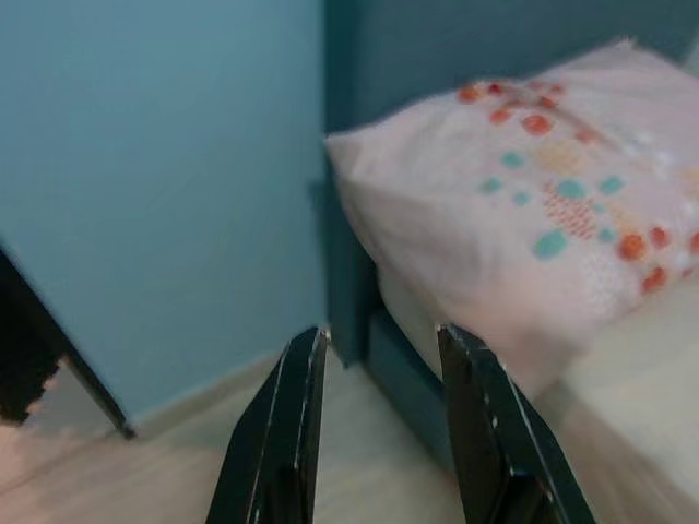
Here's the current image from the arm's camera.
Looking through the camera, the spot at pixel (89, 390) is about 73 cm away.
The spot at pixel (564, 214) and the spot at pixel (585, 141) are 13 cm apart.
The range from the camera to the spot at pixel (513, 117) is 55 cm.
The extra depth of the spot at pixel (333, 289) over the spot at pixel (79, 380) is 15 cm.
The distance between the camera and the spot at pixel (585, 141) comes out to 52 cm.
In the real scene, the spot at pixel (333, 289) and the spot at pixel (513, 117) are separated by 45 cm, point to point.
